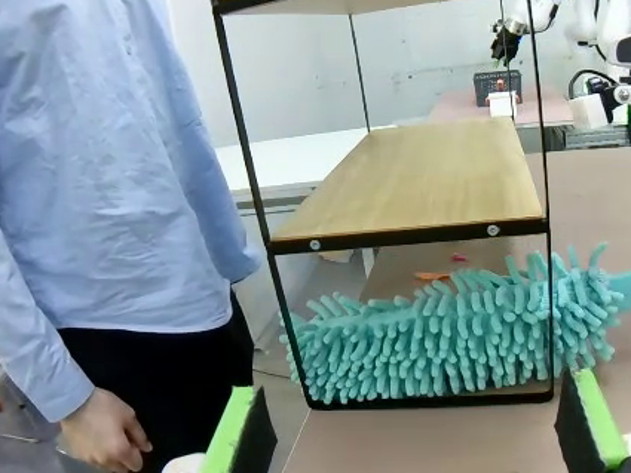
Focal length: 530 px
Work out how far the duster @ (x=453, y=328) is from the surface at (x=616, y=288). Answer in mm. 129 mm.
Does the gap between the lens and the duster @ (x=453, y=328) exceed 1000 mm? No.
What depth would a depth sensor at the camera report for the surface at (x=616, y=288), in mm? 353 mm.
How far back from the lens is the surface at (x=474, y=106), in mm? 2239 mm.
